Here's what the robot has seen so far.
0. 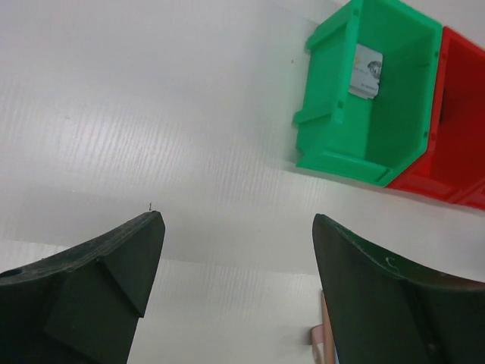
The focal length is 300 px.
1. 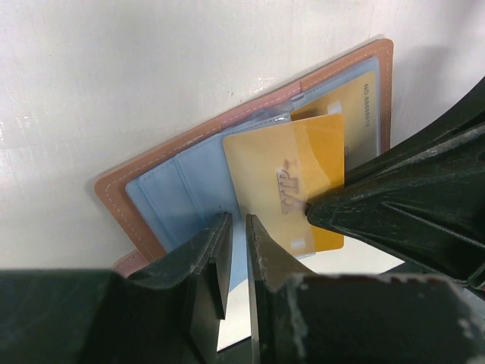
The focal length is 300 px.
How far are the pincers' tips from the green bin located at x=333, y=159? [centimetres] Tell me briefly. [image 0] approx 18.6 cm
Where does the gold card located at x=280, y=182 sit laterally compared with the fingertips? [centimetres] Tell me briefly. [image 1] Close to 2.2 cm right.
